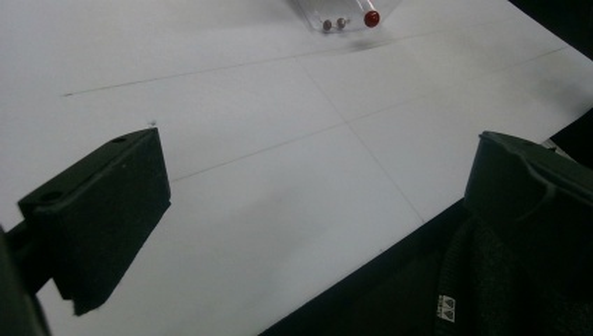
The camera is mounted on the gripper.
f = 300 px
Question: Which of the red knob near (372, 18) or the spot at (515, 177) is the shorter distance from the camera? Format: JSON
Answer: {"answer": "spot at (515, 177)"}

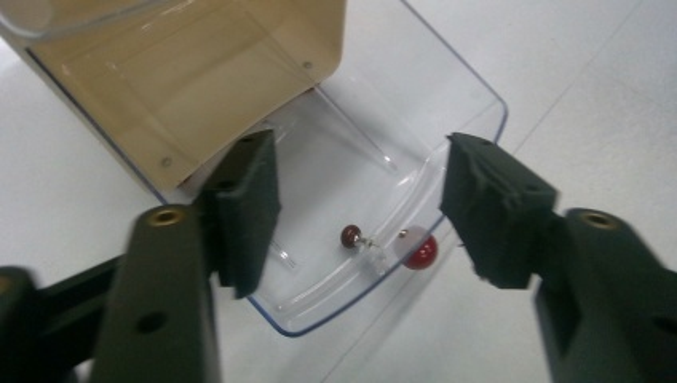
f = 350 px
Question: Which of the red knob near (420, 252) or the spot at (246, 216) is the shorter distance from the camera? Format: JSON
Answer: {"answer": "spot at (246, 216)"}

